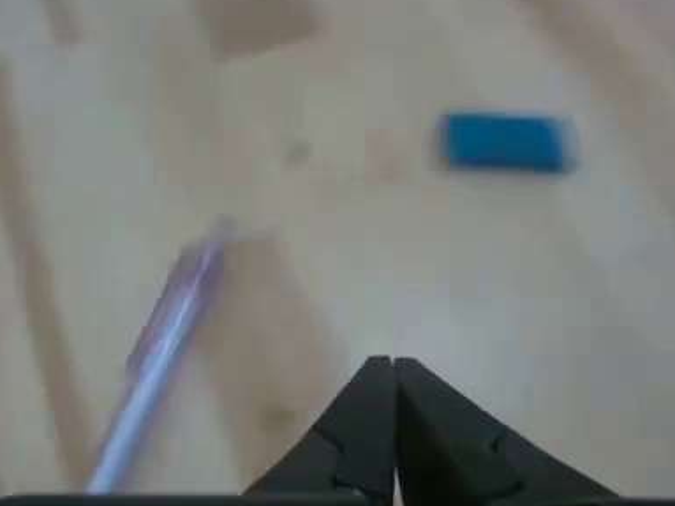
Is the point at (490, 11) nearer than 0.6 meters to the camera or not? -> Yep
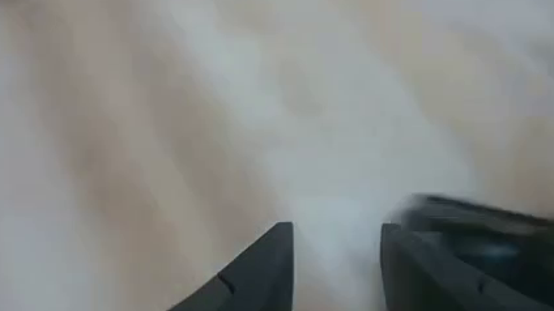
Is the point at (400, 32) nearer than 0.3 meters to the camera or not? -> Yep
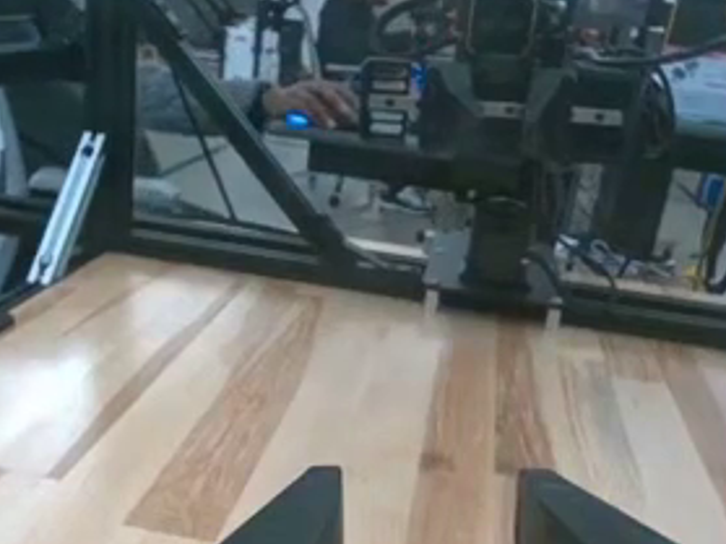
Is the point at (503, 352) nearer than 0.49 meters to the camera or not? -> Nope
